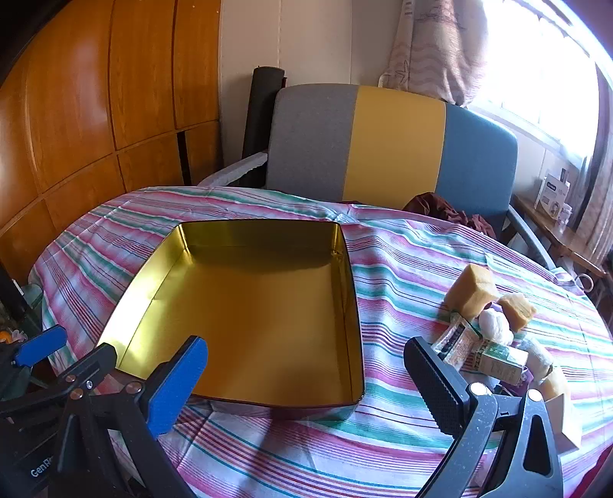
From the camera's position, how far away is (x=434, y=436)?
167mm

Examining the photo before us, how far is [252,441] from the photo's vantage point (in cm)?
17.1

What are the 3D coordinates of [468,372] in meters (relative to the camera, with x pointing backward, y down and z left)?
(-0.223, 0.132, -0.205)

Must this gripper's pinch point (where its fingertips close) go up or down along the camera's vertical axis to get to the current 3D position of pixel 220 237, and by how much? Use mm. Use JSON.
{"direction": "up", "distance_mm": 88}

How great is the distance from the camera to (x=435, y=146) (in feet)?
2.453

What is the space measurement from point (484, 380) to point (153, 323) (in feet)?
1.442

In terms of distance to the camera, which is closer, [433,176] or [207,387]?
[207,387]

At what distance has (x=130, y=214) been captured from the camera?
535mm

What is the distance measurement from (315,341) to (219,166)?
57.59 inches

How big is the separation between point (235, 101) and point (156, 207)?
1.034 meters

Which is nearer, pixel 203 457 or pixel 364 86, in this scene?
pixel 203 457

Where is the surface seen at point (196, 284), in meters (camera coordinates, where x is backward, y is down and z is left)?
(-0.325, 0.025, 0.162)

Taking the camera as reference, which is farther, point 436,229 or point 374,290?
point 436,229

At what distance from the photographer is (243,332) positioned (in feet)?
0.881

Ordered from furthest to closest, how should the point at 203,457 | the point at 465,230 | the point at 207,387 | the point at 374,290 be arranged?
the point at 465,230 > the point at 374,290 > the point at 207,387 > the point at 203,457

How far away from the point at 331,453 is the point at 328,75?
4.569ft

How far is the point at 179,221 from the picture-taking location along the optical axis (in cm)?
48.1

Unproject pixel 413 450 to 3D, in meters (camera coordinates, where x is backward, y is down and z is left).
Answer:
(-0.157, 0.175, -0.103)

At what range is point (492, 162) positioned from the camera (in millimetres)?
676

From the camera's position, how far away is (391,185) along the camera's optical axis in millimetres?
881

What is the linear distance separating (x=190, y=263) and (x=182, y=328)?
5.22 inches

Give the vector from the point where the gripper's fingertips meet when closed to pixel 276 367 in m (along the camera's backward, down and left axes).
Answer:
(-0.107, 0.070, 0.032)

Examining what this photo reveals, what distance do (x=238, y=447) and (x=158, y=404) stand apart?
6.14 inches

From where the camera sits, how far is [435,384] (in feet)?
0.248

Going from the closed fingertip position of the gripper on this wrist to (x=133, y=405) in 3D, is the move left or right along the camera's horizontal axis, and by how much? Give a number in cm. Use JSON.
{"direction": "left", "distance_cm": 5.9}

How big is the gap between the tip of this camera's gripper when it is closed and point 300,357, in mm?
132

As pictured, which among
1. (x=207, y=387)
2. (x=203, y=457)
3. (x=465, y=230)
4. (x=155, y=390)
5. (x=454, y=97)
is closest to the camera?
(x=155, y=390)
